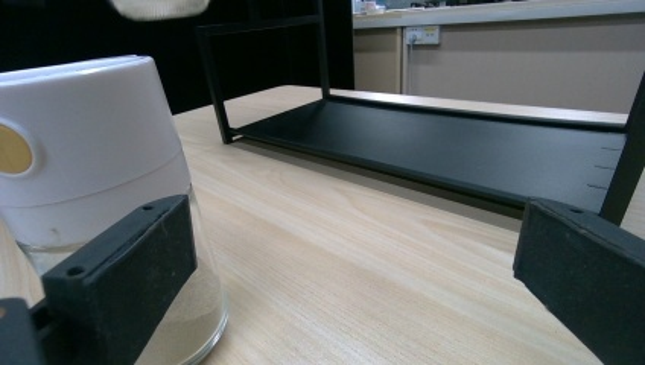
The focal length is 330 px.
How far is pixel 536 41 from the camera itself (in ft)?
4.014

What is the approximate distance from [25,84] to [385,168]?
271mm

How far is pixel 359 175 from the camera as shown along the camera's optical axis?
1.054ft

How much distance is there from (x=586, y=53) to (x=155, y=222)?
1.579m

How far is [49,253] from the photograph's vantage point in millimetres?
117

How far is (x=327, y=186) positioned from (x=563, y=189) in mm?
198

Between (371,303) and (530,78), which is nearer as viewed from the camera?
(371,303)

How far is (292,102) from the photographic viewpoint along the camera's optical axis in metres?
0.617

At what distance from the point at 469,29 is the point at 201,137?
1.211 meters

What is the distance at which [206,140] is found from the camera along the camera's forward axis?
46.5 cm

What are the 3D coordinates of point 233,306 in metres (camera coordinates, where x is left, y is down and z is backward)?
(0.050, 0.071, -0.189)

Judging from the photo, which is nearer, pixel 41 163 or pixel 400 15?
pixel 41 163

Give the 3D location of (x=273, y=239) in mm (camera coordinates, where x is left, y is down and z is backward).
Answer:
(35, 41, -243)

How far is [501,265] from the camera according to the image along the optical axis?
0.200m

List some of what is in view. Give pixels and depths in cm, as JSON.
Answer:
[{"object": "spouted lid", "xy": [98, 183], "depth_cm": 11.2}]

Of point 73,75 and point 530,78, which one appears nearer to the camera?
point 73,75

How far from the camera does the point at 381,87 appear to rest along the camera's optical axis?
152.9 centimetres

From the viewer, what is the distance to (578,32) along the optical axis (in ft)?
3.851
